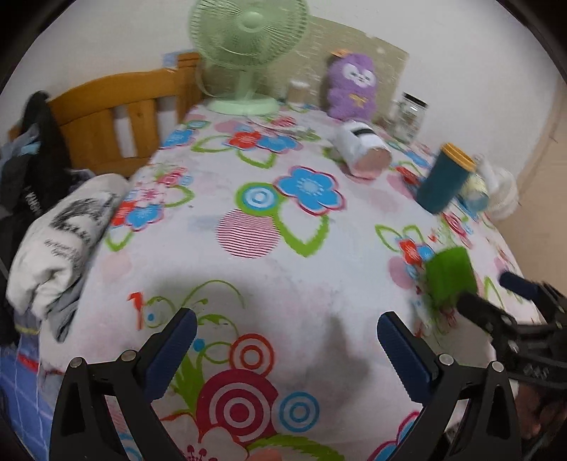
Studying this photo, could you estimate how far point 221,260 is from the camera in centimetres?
17.2

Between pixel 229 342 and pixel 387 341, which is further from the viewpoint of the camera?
pixel 229 342

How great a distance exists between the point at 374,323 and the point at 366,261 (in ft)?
0.205

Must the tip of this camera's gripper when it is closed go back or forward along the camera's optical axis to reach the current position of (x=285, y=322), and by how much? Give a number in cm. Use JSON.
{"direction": "forward", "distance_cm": 1.9}

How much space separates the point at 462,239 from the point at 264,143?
352 millimetres

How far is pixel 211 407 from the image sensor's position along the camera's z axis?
0.337 ft

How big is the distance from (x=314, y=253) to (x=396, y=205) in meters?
0.163

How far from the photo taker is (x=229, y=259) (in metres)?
0.175

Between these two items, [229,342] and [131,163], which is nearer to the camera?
[229,342]

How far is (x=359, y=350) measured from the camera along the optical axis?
0.143 m

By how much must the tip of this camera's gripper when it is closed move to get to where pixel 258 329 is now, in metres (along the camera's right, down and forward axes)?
(-0.019, 0.022, 0.012)

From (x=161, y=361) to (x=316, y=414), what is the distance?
103 mm

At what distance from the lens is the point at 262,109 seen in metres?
0.410

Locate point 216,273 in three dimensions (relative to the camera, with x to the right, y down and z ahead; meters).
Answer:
(-0.054, 0.021, 0.164)

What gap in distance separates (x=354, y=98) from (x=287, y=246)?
47.7 cm

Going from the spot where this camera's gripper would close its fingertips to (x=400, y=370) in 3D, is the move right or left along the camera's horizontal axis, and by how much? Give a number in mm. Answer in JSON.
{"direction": "right", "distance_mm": 52}

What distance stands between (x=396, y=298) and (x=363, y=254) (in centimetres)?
5.4

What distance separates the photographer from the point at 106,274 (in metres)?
0.140

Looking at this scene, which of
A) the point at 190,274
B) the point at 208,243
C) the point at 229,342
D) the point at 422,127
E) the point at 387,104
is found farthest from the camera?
the point at 422,127

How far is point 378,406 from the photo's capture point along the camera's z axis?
115 millimetres

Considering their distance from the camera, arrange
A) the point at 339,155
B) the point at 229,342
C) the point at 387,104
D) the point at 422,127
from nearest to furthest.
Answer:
the point at 229,342 → the point at 339,155 → the point at 387,104 → the point at 422,127

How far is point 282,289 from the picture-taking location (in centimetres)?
16.6

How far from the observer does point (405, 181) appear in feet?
1.082

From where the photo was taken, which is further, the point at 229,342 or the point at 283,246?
the point at 283,246

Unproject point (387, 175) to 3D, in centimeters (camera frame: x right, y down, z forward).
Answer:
(17.2, -12.0, 32.5)

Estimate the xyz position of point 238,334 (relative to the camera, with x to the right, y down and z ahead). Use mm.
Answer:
(-32, 59, 138)

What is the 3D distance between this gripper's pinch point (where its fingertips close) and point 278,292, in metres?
0.034
